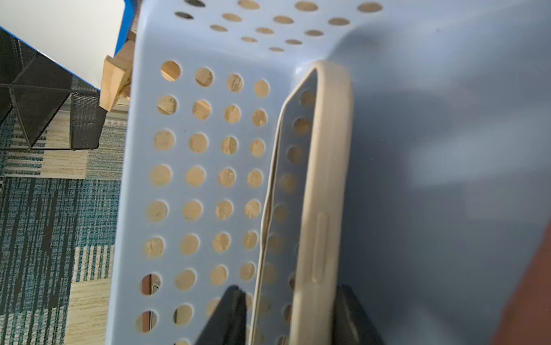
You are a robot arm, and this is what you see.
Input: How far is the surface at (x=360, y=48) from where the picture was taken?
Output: 4.9in
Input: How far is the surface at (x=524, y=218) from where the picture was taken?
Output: 3.1in
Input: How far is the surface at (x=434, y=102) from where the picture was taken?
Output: 3.9in
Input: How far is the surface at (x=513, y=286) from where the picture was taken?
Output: 3.2in
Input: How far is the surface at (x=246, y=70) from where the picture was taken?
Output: 6.2in
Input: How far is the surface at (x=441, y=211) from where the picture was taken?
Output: 3.9in
